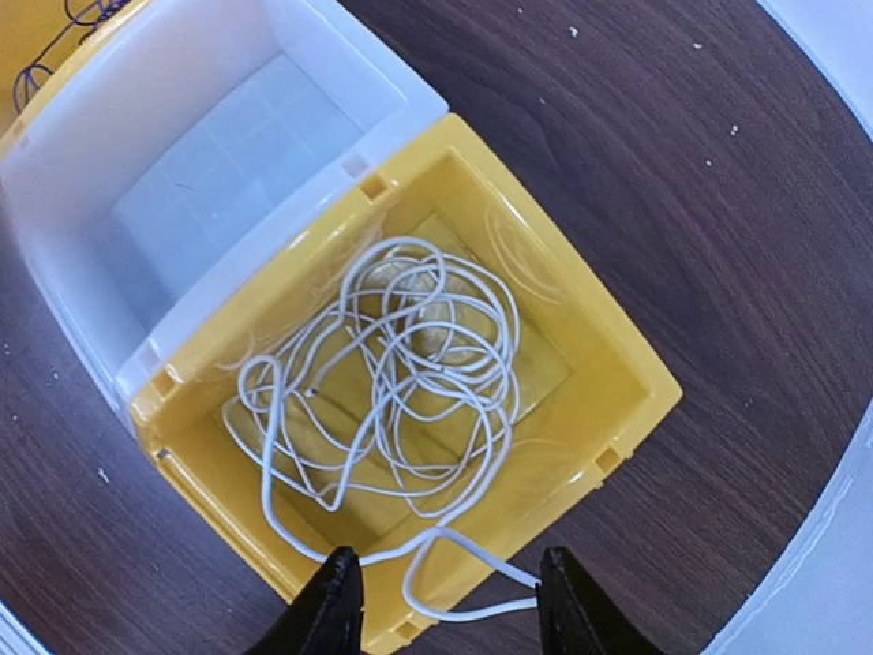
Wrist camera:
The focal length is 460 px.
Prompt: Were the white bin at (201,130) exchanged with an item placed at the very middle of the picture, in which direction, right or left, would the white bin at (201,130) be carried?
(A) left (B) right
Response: B

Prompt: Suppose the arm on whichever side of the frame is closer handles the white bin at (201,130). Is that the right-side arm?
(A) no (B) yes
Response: A

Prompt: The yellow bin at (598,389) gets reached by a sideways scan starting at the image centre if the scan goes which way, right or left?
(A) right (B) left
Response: A

